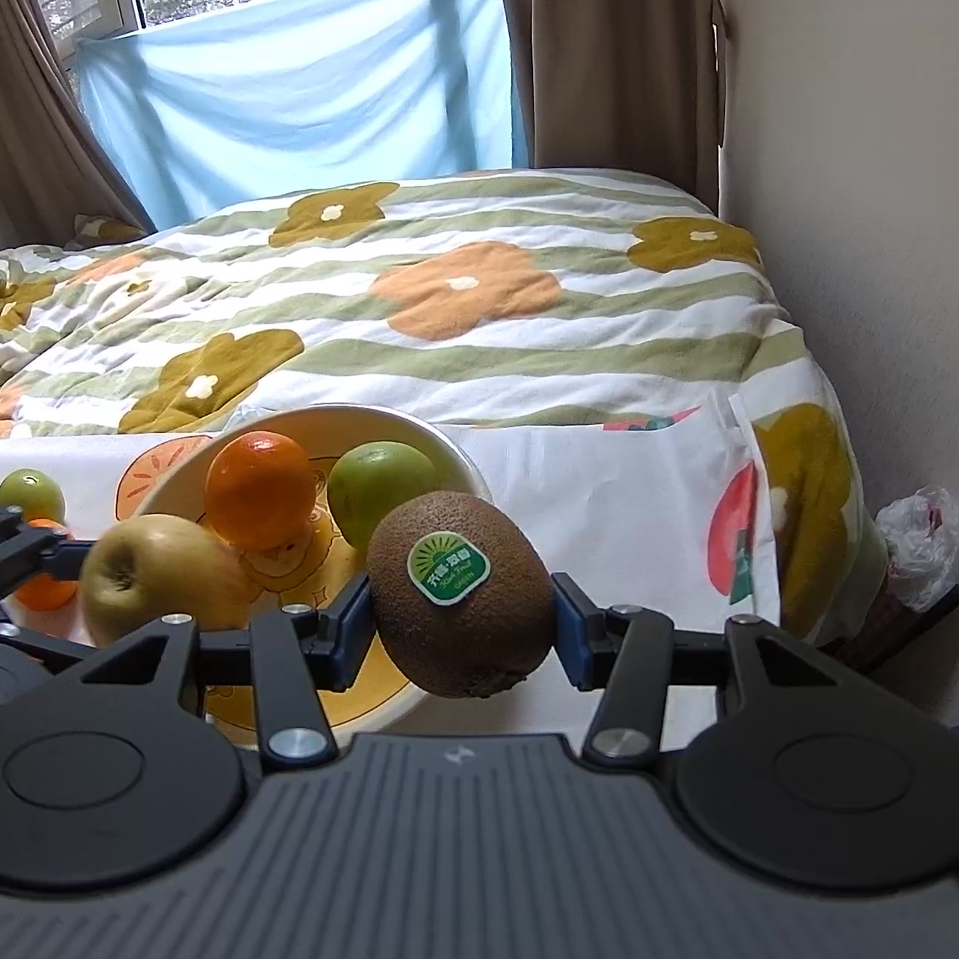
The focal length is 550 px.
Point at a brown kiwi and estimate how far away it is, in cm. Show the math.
Position in the image: (462, 598)
Endpoints: (375, 611), (548, 576)
Apparent size = √((548 - 375)² + (611 - 576)²) = 177 px
Actual size ≈ 4.1 cm
Depth = focal length · actual size / apparent size = 550 · 4.1 / 177 = 12.7 cm
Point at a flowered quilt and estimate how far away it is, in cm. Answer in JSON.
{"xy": [451, 295], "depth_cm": 79.1}
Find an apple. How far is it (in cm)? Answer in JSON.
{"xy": [156, 576], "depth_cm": 17.4}
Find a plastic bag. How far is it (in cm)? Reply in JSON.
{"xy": [923, 546], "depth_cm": 48.3}
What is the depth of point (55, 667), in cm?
12.3
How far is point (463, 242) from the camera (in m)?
0.91
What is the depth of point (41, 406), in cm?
81.1
